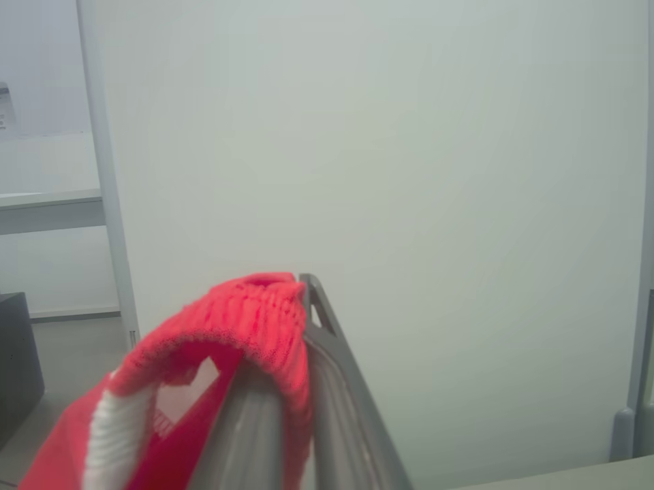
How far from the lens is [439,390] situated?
615mm

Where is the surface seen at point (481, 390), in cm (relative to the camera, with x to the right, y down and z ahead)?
(27.5, 26.3, 62.7)

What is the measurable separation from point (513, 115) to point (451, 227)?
0.209 meters

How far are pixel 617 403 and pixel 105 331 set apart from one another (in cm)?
225.1

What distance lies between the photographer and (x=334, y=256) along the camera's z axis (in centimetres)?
54.3

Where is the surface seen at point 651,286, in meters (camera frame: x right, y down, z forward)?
(0.610, 0.079, 0.658)

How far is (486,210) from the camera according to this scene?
576 millimetres

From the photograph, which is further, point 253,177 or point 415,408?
point 415,408

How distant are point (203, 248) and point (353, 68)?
1.181 feet

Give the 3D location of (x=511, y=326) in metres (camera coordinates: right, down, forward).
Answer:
(0.321, 0.143, 0.616)

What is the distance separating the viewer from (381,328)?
0.577 metres

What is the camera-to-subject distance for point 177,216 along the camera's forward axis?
1.622ft

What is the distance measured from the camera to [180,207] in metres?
0.494

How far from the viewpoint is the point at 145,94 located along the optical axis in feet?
1.527

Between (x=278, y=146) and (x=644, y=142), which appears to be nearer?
(x=278, y=146)

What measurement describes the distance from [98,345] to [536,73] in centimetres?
212.4

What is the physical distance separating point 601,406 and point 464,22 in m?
0.745

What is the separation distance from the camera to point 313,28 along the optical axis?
48.9 centimetres

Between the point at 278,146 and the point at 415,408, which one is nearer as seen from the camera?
the point at 278,146

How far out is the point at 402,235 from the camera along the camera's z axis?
1.829 feet

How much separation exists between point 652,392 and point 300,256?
2.458 ft
